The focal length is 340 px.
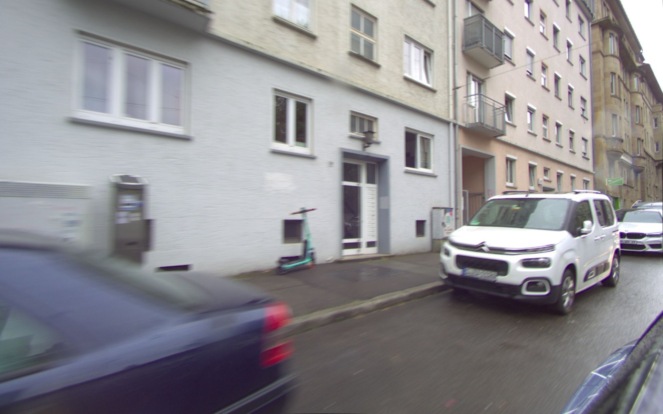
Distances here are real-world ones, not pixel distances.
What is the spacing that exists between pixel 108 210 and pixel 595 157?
2973cm

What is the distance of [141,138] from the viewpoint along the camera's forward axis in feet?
18.1

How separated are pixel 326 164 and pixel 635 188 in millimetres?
39226

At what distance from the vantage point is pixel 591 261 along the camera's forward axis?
546cm

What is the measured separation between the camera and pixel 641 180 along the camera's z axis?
36.8 metres

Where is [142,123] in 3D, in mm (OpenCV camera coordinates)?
(-3034, -1264, 5634)

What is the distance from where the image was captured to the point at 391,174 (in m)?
9.66

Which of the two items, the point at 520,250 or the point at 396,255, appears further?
the point at 396,255

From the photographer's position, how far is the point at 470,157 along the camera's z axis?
14800mm

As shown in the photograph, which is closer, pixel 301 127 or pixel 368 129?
pixel 301 127

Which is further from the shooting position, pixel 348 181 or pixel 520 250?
pixel 348 181

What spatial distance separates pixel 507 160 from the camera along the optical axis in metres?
15.4

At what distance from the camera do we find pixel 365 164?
34.2 feet

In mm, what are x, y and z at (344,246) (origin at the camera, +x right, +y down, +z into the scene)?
(500, 1231, 10167)

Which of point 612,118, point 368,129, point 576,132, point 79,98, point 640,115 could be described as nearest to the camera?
point 79,98

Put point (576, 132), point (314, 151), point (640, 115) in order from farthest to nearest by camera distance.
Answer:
point (640, 115), point (576, 132), point (314, 151)

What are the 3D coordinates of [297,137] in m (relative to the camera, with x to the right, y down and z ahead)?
(-0.75, -1.63, 8.81)

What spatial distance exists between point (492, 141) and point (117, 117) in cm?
1307

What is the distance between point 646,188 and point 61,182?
54353mm

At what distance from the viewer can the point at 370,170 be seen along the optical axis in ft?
33.7

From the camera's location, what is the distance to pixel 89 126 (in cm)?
509

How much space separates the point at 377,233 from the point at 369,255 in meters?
0.81

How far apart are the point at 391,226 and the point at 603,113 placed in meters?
27.1
